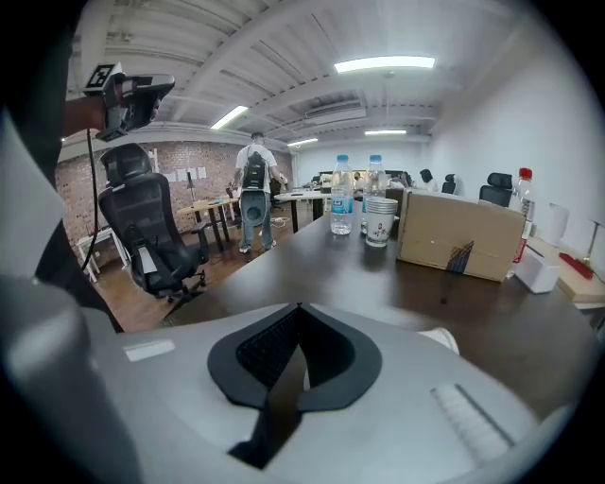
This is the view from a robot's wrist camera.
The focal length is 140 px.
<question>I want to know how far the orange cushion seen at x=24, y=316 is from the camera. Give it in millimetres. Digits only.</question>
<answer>no orange cushion visible</answer>
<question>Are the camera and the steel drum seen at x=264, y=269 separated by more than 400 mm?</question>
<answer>not in the image</answer>
<question>I'd like the distance from the camera to the spot at x=290, y=124. Give it in millimetres. Digits only.</question>
<answer>3447</answer>
<question>What depth would a depth sensor at the camera report for the cup seen at x=380, y=223? Give it in millimetres. Digits only.</question>
<answer>290</answer>
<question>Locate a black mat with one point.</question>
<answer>no black mat visible</answer>
